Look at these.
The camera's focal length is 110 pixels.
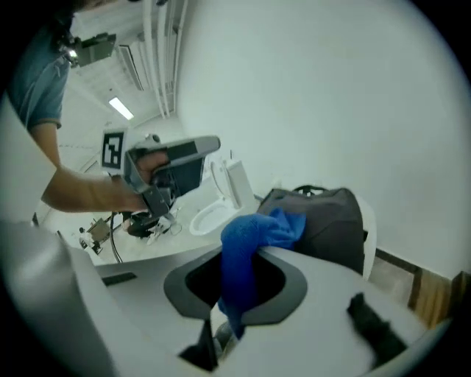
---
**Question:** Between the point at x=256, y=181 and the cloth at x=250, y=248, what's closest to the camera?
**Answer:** the cloth at x=250, y=248

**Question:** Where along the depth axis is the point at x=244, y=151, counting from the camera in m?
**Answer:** 1.193m

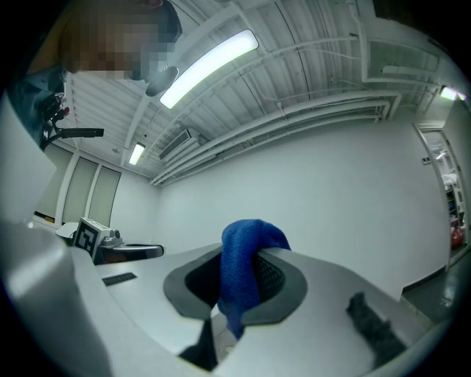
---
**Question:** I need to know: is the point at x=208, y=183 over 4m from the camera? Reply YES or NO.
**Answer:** NO

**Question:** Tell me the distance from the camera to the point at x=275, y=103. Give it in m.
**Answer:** 1.328m

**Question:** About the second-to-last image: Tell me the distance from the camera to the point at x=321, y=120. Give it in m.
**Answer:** 0.439m

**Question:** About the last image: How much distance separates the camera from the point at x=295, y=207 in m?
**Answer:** 1.238m

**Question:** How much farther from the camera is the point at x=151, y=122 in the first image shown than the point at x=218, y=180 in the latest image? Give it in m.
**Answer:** 0.747m

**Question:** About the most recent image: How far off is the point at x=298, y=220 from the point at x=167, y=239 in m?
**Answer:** 3.114m

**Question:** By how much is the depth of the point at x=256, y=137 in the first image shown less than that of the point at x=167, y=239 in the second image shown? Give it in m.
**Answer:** 1.642m

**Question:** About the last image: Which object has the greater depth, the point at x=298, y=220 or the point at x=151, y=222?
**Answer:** the point at x=151, y=222

